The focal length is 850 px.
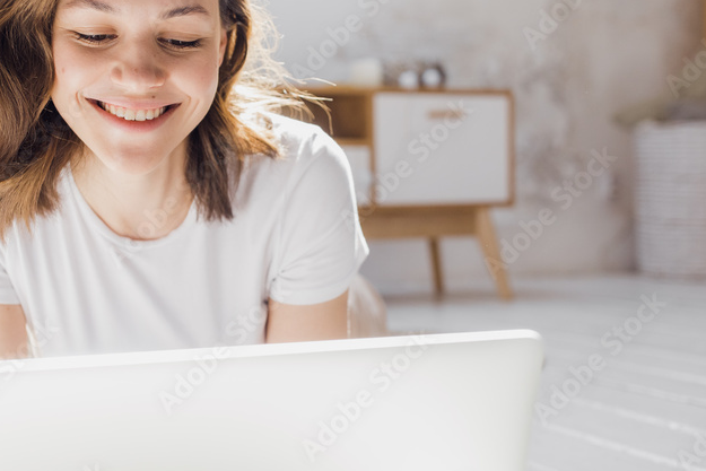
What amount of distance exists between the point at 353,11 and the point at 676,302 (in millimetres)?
1617

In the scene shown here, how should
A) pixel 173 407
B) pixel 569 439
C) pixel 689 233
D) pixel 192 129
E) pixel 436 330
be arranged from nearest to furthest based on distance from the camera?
1. pixel 173 407
2. pixel 192 129
3. pixel 569 439
4. pixel 436 330
5. pixel 689 233

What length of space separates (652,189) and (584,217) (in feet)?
1.17

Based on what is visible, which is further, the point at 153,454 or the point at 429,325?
the point at 429,325

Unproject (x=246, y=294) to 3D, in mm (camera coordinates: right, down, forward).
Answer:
(-120, 66, 951)

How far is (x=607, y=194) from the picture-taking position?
4.11 meters

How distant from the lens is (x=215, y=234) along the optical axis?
92 cm

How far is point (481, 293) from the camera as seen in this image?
132 inches

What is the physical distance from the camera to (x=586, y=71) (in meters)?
3.99

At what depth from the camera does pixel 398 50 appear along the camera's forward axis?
3506 millimetres

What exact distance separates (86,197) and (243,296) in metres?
0.21

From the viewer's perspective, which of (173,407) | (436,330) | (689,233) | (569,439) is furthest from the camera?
(689,233)

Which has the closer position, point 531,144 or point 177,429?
point 177,429

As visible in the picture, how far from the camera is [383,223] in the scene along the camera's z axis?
2.95m

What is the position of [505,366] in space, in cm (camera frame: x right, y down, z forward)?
(8, 7, 48)

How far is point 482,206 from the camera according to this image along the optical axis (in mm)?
3070

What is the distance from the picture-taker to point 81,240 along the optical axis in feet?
2.94

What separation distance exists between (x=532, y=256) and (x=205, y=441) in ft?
11.8

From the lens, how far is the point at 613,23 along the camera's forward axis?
13.2 ft

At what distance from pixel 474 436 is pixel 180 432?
163mm

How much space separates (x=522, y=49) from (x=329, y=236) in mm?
3090

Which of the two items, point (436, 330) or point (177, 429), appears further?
point (436, 330)

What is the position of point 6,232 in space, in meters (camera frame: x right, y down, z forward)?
(-0.36, 0.00, 0.87)
